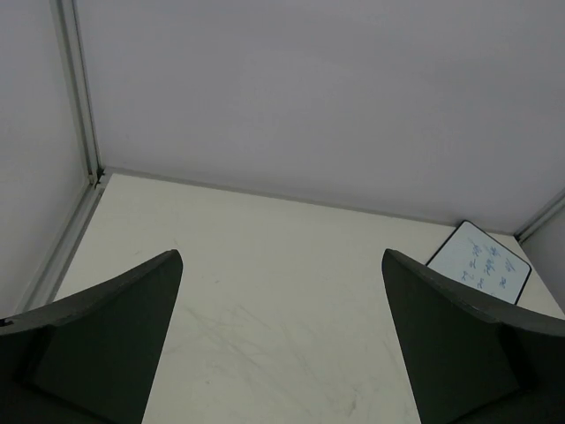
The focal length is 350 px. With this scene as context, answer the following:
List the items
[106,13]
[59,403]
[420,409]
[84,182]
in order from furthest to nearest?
[84,182] → [106,13] → [420,409] → [59,403]

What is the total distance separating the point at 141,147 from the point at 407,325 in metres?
0.788

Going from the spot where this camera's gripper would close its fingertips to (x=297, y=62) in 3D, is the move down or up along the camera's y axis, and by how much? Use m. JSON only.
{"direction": "up", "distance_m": 0.318}

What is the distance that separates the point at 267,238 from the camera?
30.52 inches

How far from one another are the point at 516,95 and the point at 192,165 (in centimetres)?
72.9

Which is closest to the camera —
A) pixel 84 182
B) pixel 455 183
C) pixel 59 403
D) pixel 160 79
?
pixel 59 403

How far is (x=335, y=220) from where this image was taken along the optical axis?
0.866 m

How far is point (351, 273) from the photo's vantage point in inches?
29.85

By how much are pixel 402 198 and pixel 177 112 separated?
60.6 cm

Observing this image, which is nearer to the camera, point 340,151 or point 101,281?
point 101,281

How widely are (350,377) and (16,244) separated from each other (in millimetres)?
595

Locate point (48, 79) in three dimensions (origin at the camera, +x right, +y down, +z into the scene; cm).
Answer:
(-36.8, -23.6, 56.9)

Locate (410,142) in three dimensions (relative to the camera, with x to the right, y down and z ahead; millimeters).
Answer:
(322, -182, 780)

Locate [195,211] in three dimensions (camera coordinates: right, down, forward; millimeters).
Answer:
(-174, -22, 783)

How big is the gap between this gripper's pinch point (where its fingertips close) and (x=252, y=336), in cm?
49.4

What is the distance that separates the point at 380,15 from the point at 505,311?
2.104ft

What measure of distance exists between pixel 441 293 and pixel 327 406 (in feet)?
1.778

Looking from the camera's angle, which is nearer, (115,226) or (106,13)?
(106,13)

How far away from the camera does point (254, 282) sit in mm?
687

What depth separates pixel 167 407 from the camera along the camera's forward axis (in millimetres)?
503

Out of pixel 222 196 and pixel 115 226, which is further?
pixel 222 196

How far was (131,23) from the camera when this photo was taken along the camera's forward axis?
0.592 metres

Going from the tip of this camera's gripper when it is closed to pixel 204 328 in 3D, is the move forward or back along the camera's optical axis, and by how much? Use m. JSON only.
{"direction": "forward", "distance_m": 0.449}

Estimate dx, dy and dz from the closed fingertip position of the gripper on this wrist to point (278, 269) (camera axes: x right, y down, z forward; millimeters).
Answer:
(15, 85, 571)

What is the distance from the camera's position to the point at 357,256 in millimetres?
798

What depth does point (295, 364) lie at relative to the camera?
58.9 cm

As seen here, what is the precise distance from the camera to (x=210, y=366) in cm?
55.7
